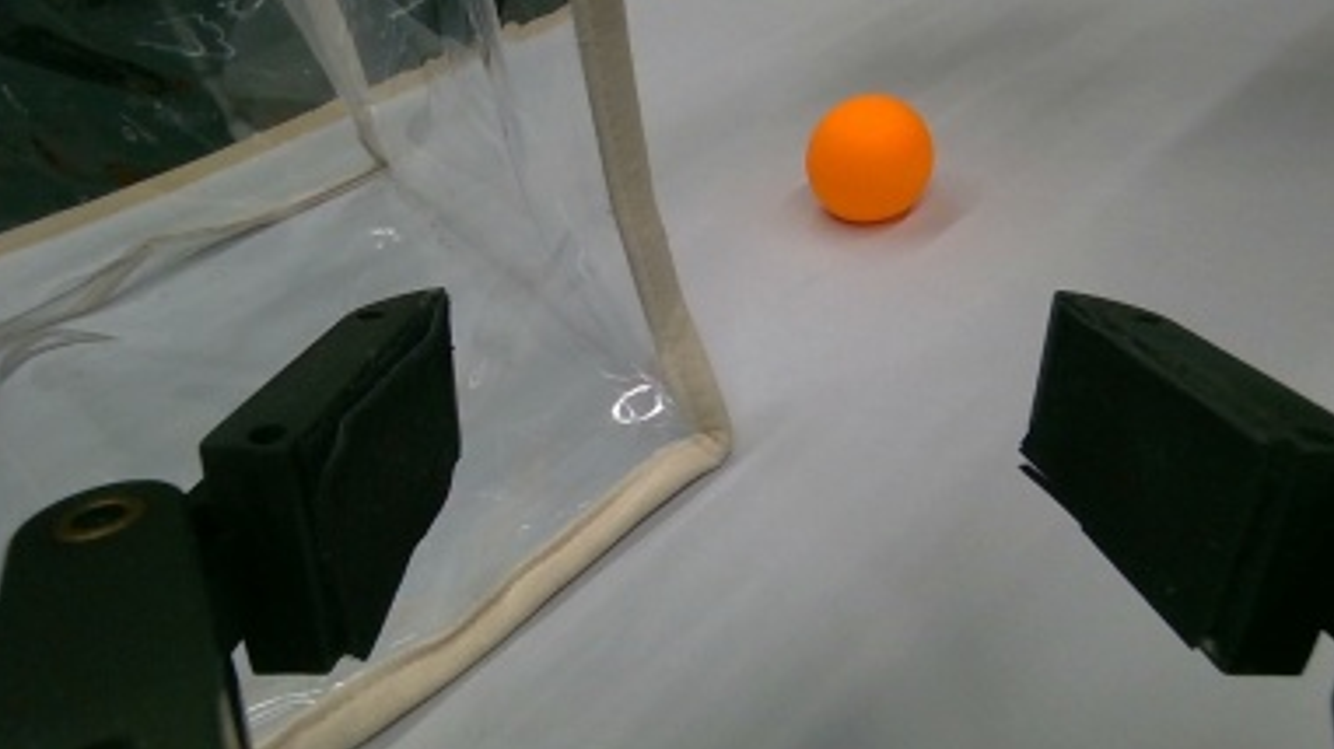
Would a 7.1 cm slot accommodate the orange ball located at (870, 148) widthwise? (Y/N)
Y
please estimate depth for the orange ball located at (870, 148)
about 23.3 cm
